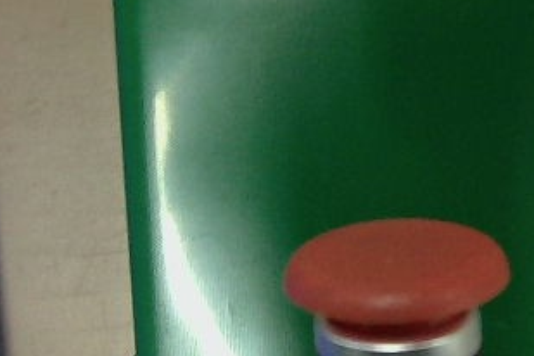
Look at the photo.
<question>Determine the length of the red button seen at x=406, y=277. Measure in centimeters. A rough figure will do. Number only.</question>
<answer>4</answer>
